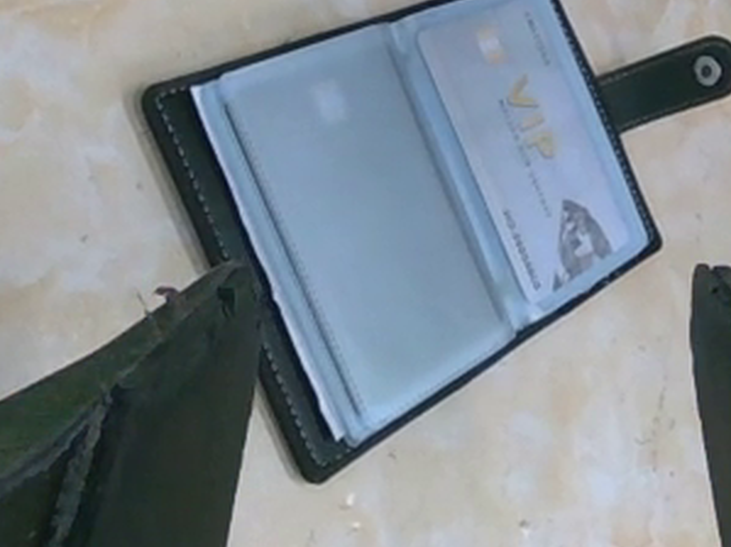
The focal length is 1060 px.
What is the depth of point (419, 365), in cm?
27.5
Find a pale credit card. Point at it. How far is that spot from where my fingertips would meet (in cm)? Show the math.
Where the fingertips would meet: pixel (471, 293), depth ≈ 14.9 cm
Pale credit card: pixel (543, 167), depth ≈ 32.3 cm
Ahead = object depth - fingertip depth = 32.3 - 14.9 = 17.4 cm
Right of the fingertips ≈ 2.2 cm
Down from the fingertips ≈ -1.6 cm
Straight-line distance = sqrt(ahead^2 + right^2 + down^2) = sqrt(17.4^2 + 2.2^2 + (-1.6)^2) = 17.6 cm
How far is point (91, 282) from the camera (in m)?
0.235
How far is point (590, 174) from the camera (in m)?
0.338
